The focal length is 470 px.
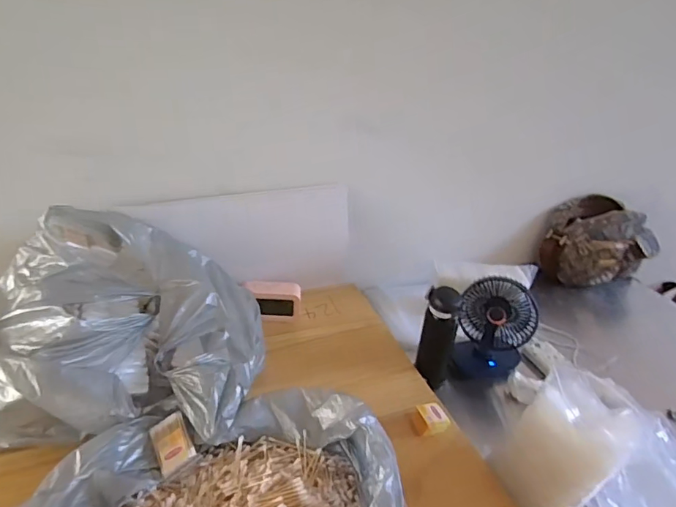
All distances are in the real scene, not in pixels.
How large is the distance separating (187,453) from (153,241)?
1.298ft

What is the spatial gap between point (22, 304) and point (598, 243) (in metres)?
1.384

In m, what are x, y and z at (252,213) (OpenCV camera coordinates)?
(-0.213, -0.098, 1.122)

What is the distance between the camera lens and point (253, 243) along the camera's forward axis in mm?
1149

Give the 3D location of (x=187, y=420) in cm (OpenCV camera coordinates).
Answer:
(-22.3, 24.5, 67.9)

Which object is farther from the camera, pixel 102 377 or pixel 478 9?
pixel 478 9

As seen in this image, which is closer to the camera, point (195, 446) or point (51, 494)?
point (51, 494)

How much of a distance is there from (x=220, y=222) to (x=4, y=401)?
23.38 inches

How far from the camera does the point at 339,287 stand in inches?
46.92

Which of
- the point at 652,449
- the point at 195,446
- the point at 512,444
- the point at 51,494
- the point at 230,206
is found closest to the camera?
the point at 51,494

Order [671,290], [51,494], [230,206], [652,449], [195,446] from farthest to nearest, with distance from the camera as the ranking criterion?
1. [671,290]
2. [230,206]
3. [652,449]
4. [195,446]
5. [51,494]

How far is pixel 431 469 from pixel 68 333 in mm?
623

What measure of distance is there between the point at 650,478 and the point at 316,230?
772 millimetres

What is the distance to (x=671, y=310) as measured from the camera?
143.3cm

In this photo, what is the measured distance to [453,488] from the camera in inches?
31.58

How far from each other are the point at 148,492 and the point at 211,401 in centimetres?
14.1

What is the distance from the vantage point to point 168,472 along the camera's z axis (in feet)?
2.133

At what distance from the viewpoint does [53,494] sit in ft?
1.828

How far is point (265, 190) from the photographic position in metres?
1.114

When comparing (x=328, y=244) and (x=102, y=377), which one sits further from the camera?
(x=328, y=244)

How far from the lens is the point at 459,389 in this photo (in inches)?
41.34

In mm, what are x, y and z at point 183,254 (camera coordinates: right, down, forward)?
(-296, 2, 868)

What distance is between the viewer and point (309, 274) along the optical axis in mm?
1188
